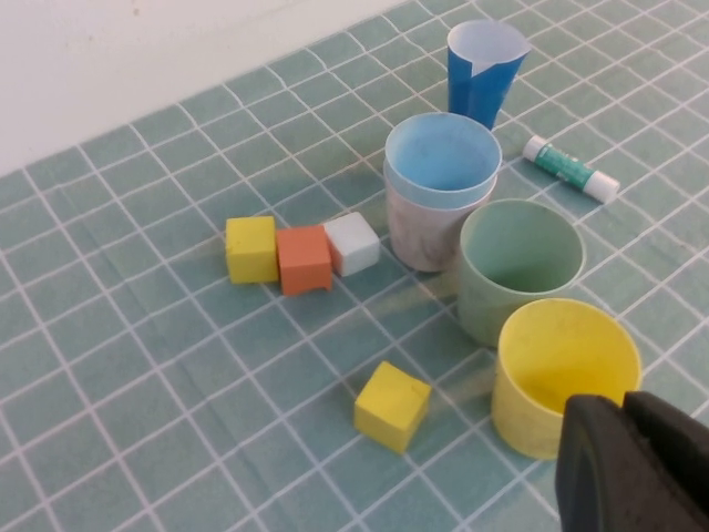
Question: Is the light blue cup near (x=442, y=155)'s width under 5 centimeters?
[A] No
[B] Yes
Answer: A

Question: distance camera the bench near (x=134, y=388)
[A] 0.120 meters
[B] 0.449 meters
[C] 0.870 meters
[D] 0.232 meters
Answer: B

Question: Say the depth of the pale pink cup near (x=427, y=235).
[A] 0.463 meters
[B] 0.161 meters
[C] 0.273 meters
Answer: A

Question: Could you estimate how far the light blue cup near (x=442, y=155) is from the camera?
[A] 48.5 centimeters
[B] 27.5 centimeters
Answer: A

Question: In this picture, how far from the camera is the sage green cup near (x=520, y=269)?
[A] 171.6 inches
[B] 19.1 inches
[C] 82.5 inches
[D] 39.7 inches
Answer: B

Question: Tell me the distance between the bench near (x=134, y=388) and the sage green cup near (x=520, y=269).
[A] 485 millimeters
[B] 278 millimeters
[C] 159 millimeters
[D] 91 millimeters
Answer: B

